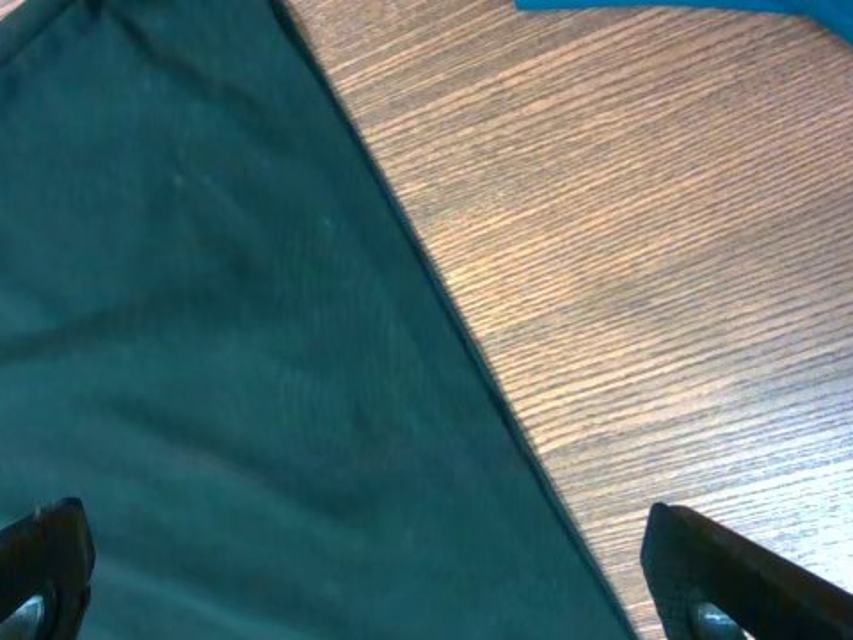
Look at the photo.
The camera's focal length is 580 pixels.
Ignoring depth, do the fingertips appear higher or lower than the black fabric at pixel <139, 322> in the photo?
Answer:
In the photo, the fingertips appear lower than the black fabric at pixel <139, 322>.
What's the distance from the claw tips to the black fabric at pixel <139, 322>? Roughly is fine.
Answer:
Distance is 19 centimetres.
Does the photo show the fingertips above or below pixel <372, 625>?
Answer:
In the photo, the fingertips are above pixel <372, 625>.
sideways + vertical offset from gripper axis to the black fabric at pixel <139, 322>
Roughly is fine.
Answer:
You'd move 11 centimetres left and 4 centimetres down.
